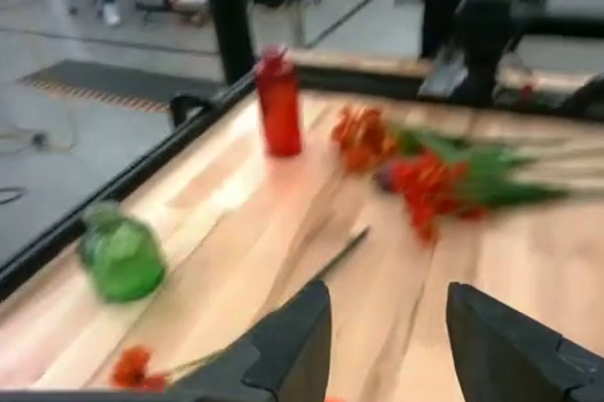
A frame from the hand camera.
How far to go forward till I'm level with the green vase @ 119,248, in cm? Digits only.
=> 24.1
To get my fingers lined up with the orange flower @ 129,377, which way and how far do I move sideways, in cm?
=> left 15.5
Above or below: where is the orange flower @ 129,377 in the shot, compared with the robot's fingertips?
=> below
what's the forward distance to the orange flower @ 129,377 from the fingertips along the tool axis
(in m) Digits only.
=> 0.134
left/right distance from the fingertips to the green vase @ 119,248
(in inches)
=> left 8.2
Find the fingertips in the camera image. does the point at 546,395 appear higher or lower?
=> lower
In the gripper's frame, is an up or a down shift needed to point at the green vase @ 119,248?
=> down
